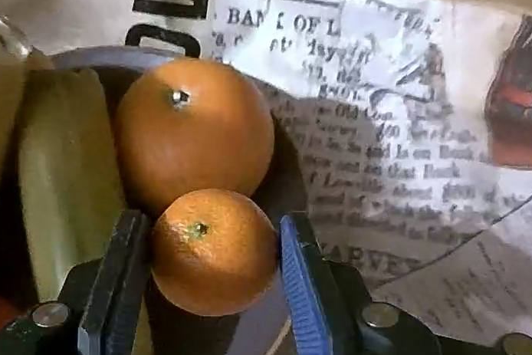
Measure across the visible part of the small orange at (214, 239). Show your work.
Physical size ~ 3.4 cm
Edge pixels: (214, 189), (214, 317)
Size in pixels = 317 - 189 = 128 px
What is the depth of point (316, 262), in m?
0.093
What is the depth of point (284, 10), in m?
0.253
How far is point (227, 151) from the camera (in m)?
0.161
